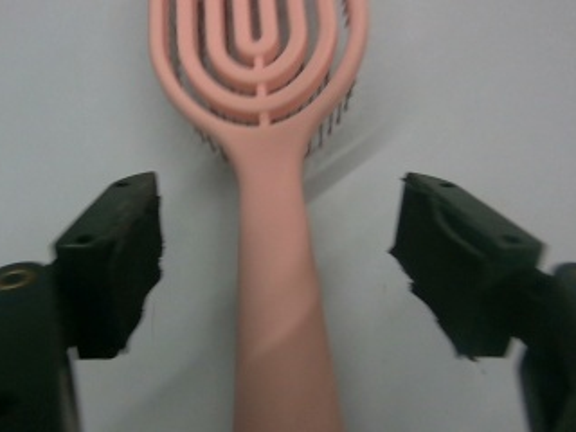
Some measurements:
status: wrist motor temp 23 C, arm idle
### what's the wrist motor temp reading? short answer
23 C

### Can you tell if the pink hairbrush seen at [269, 180] is closer to the camera than pixel [558, 123]?
Yes

### Pixel [362, 211] or pixel [542, 18], farther from camera?
pixel [542, 18]

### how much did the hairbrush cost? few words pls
Can't tell from the photo.

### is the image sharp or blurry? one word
Blurry

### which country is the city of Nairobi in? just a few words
Kenya

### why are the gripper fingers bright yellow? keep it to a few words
They aren't, they're black.

### How far away from the viewer does pixel [427, 90] sit? In metres, please. Round it.
0.17

